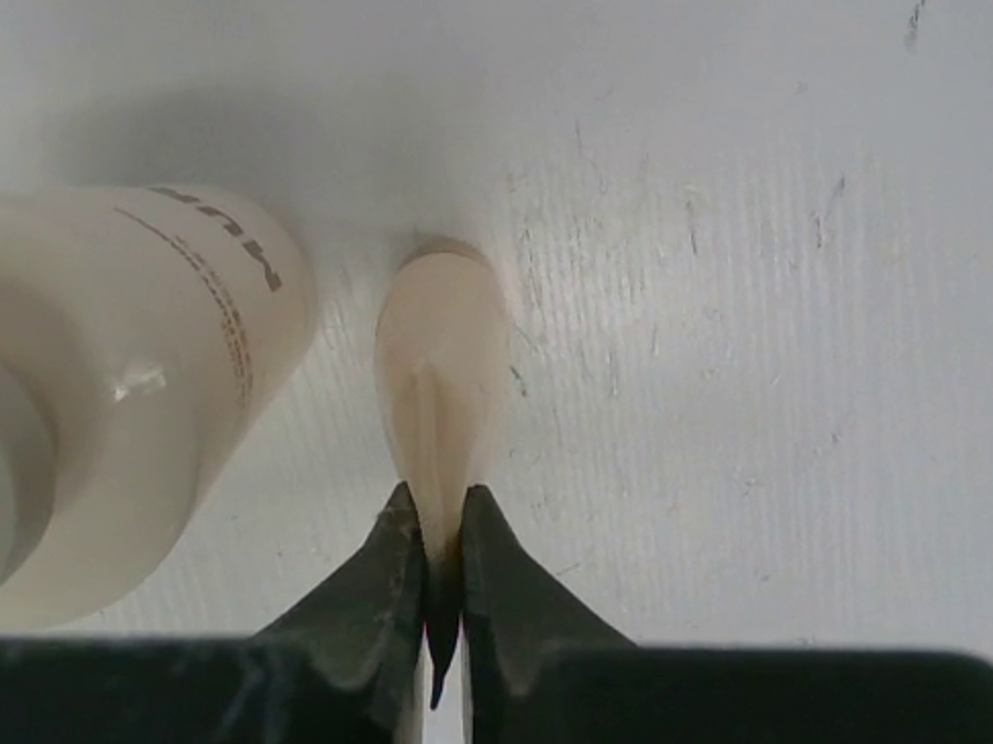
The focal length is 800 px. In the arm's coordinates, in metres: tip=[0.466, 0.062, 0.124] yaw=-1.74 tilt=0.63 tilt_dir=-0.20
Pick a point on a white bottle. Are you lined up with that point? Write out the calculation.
White bottle: pixel (35, 372)
Going straight down, the gripper lands at: (441, 383)
Error right in the image ≈ -0.055 m
Error up in the image ≈ 0.033 m
Image right, in the arm's axes = (cos(yaw), sin(yaw)) = (cos(-1.74), sin(-1.74)) = (-0.168, -0.986)
Image up, in the arm's axes = (-sin(yaw), cos(yaw)) = (0.986, -0.168)
Move = error right × image right + error up × image up = -0.055 × (-0.168, -0.986) + 0.033 × (0.986, -0.168) = (0.042, 0.049) m
Target = tip + move = (0.466, 0.062) + (0.042, 0.049) = (0.508, 0.111) m
Length of the move = √(0.042² + 0.049²) = 0.065 m
Lined up (within 0.02 m)? 0.065 ≥ 0.02, so no
